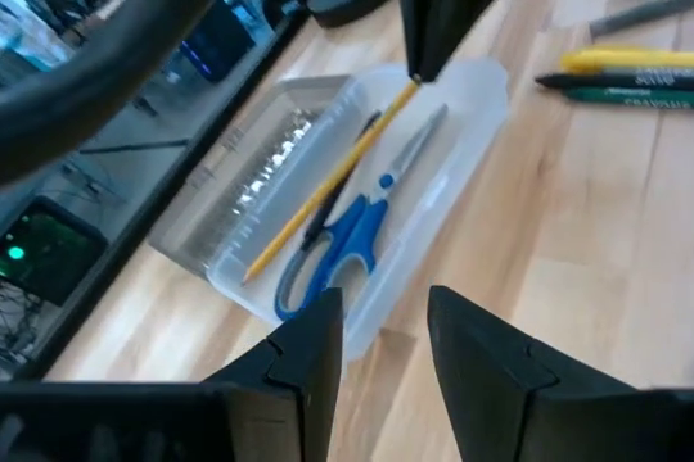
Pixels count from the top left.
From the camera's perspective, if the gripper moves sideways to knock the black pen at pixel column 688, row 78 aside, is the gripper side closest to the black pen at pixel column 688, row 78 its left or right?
right
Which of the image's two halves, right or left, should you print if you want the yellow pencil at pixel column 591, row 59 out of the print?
left
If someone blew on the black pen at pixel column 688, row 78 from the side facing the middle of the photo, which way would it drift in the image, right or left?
right
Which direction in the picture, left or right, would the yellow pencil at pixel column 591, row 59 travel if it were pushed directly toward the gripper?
left
